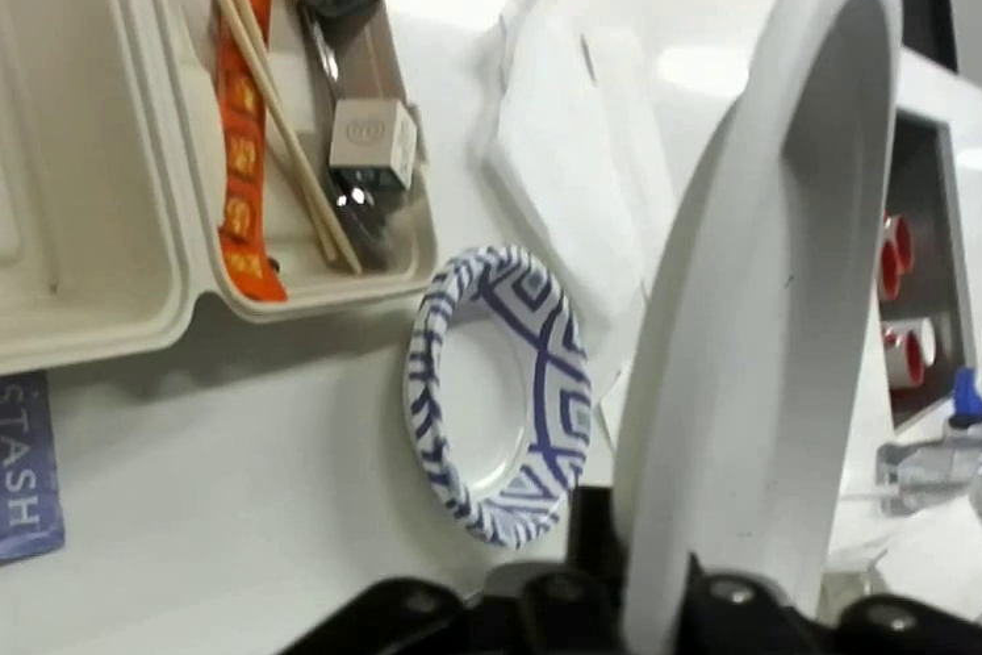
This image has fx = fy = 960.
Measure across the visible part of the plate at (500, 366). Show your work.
True size ≈ 14.7 cm
Opposite edges: (497, 247), (497, 545)
Size in pixels = 545 - 247 = 298 px
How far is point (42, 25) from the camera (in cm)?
33.3
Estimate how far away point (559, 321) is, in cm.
53.4
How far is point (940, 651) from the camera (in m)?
0.113
